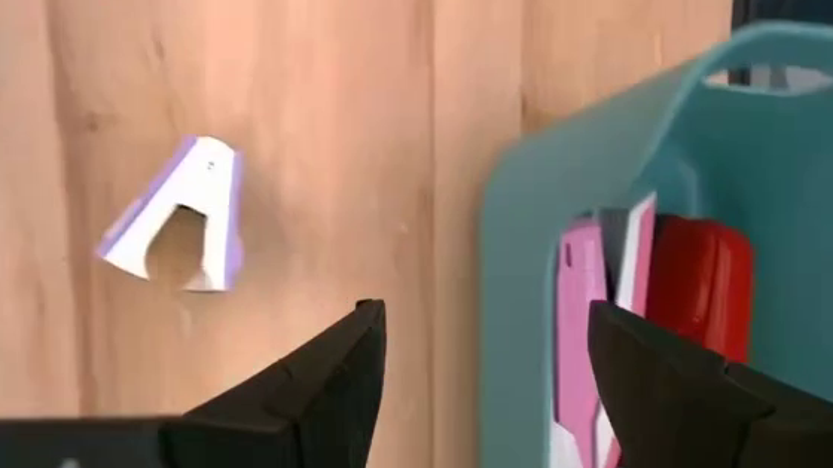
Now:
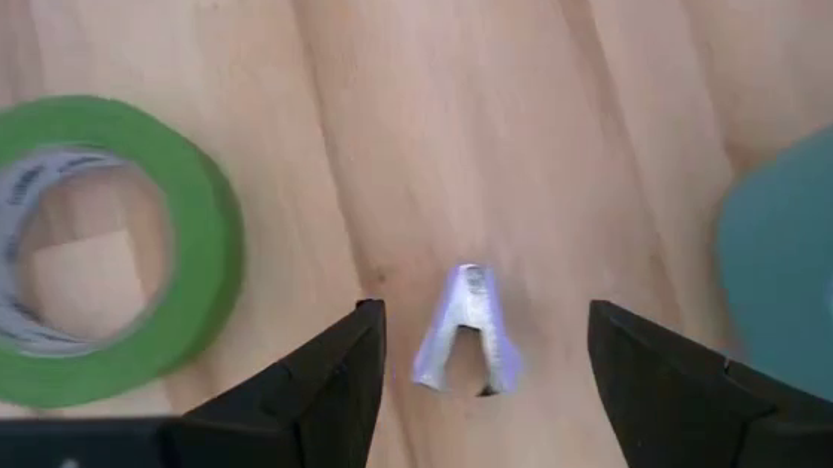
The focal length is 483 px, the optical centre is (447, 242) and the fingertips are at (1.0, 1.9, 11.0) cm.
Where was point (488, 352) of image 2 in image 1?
[210, 245]
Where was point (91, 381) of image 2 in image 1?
out of view
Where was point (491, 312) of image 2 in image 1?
[228, 201]
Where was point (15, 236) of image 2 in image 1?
out of view
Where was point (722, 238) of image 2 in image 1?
[492, 185]
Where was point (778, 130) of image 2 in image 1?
[570, 104]
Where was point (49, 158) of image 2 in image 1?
out of view
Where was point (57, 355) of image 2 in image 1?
out of view
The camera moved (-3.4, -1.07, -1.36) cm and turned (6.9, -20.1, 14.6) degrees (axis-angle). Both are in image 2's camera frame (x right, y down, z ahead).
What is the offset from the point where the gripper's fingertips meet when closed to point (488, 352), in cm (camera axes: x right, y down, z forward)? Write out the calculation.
Match in image 1: (210, 245)
Lens distortion: small
Without the rotation = (210, 245) rotated by (-6.9, 20.1, -14.6) degrees = (407, 335)
Shift in x = 407 − 488 = -81 px
Pixels from centre = 407 − 447 = -40 px
Depth = (focal length × move right − pixels from centre × move ahead) ÷ shift = (483 × (-3.4) − (-40) × (-1.36)) ÷ (-81) = (-1642.2 − 54.4) ÷ (-81) = -1696.6 ÷ (-81) = 20.9 cm
Right of the camera = (x − centre x) × depth ÷ focal length = (488 − 447) × 20.9 ÷ 483 = 1.8 cm
Down from the camera = (y − centre y) × depth ÷ focal length = (352 − 242) × 20.9 ÷ 483 = 4.8 cm
From the fingertips = (right, down, depth) − fingertips = (1.8, 4.8, 20.9) − (1.0, 1.9, 11.0) = (0.8, 2.9, 9.9) cm
Between the fingers? no
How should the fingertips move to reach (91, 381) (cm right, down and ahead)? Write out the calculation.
Match in image 1: out of view, so can't triangulate
Depth by eye ≈ 18.2 cm
Right of the camera ≈ -13.6 cm
Down from the camera ≈ 5.3 cm
From the fingertips = (right, down, depth) − fingertips = (-13.6, 5.3, 18.2) − (1.0, 1.9, 11.0) = (-14.6, 3.4, 7.2) cm
Between the fingers? no
